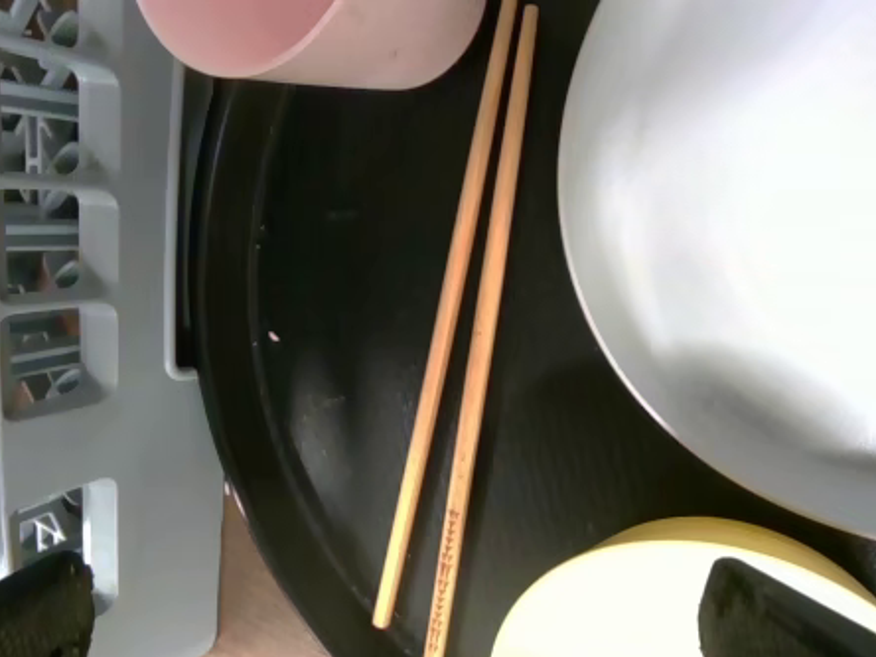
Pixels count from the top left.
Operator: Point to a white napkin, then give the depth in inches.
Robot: not in view
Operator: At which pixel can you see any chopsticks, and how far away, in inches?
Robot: (480, 340), 8.6 inches
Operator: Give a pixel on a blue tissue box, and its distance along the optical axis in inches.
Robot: no blue tissue box in view
